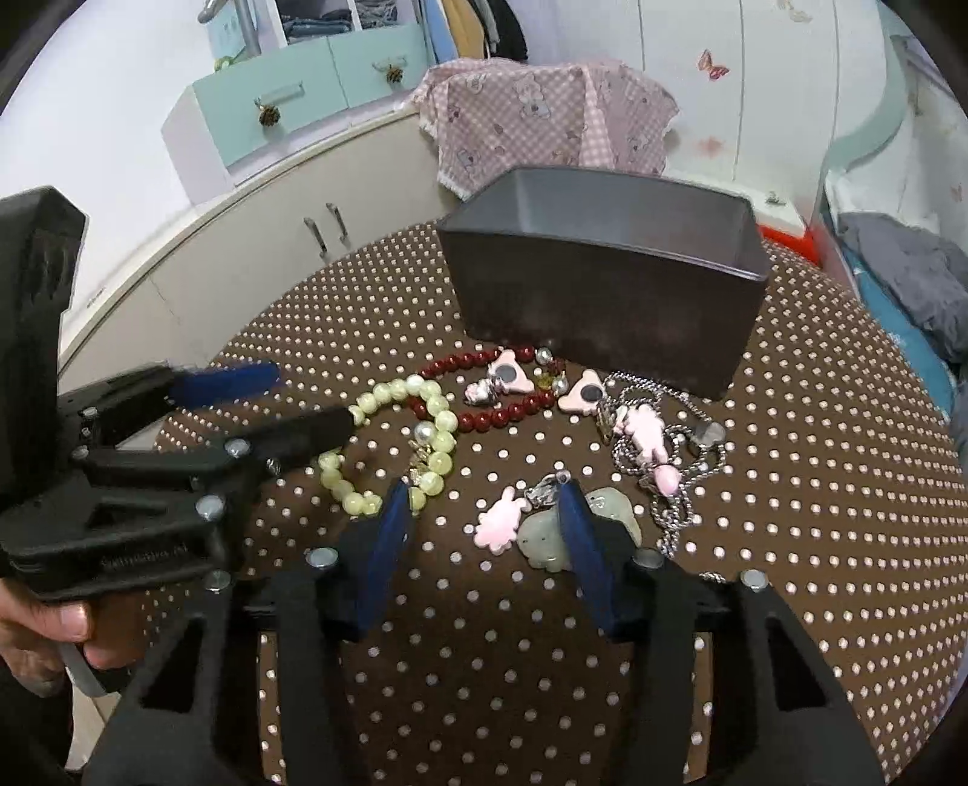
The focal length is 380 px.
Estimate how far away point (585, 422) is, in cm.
15.7
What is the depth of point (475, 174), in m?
0.943
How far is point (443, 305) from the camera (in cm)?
22.9
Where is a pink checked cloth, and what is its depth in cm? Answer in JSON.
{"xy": [492, 115], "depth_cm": 77.6}
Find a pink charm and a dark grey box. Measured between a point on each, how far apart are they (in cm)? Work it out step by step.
Pink charm: at (495, 530), depth ~ 13.0 cm
Dark grey box: at (616, 271), depth ~ 12.9 cm
Difference in the image plane ~ 10.6 cm
Depth difference = 13.0 - 12.9 = 0.1 cm
Total distance = sqrt(difference in the image plane**2 + depth difference**2) = sqrt(10.6**2 + 0.1**2) = 10.6 cm
